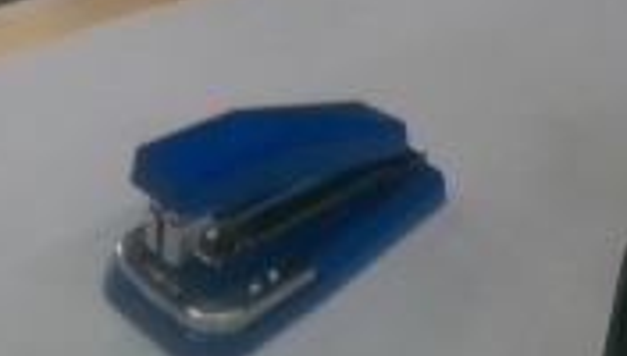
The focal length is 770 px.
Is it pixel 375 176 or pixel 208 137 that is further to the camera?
pixel 375 176

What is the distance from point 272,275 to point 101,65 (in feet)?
0.60

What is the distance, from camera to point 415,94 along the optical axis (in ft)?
1.25

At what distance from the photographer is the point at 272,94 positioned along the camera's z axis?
0.37 m

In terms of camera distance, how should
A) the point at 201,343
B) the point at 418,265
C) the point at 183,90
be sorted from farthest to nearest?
1. the point at 183,90
2. the point at 418,265
3. the point at 201,343

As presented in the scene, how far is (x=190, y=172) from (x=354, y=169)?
81mm

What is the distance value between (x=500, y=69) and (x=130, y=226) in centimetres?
21.7

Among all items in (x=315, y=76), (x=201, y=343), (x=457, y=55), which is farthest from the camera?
(x=457, y=55)

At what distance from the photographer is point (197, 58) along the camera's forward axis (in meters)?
0.39

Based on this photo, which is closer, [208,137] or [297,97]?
[208,137]

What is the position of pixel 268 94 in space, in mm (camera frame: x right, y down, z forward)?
(-22, -39, 366)

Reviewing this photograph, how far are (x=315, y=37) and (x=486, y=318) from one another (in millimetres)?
208

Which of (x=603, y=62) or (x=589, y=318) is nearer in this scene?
(x=589, y=318)

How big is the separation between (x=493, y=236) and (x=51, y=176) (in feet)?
0.55

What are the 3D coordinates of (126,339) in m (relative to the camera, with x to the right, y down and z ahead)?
(-0.057, 0.050, 0.230)

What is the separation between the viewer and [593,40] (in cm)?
44.8

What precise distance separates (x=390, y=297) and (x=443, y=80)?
162 millimetres

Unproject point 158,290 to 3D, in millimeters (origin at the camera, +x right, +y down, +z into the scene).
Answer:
(-46, 34, 227)

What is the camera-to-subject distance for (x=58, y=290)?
243 millimetres

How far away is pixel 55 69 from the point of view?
0.36 metres

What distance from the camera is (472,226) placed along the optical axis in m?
0.30

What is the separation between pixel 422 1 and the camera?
1.548 ft

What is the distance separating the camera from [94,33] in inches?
15.72
